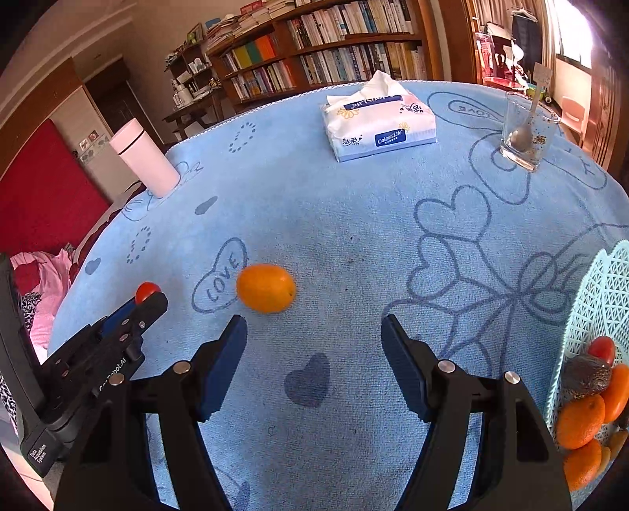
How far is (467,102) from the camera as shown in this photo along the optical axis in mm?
262

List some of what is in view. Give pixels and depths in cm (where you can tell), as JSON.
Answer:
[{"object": "orange fruit", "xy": [266, 288], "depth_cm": 16.3}, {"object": "lattice basket", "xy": [602, 291]}]

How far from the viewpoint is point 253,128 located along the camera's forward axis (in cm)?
37.4

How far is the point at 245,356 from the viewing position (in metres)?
0.17

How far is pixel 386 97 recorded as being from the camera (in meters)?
0.23

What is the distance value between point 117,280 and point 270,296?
262 millimetres

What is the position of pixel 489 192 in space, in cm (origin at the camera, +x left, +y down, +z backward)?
(-16.6, -6.1, -17.4)

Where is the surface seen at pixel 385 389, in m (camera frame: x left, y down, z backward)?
(-0.045, 0.080, -0.126)

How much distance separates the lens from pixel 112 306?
0.23 meters

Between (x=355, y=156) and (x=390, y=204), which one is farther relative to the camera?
(x=355, y=156)

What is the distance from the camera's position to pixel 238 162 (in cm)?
33.4

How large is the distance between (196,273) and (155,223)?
0.522 ft

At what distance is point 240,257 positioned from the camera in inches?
8.74

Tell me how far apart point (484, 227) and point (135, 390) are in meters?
0.24

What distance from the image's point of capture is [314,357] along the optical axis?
0.15 metres

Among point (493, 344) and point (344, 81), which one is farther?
point (344, 81)

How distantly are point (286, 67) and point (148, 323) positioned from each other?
1631mm

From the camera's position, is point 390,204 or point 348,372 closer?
point 348,372
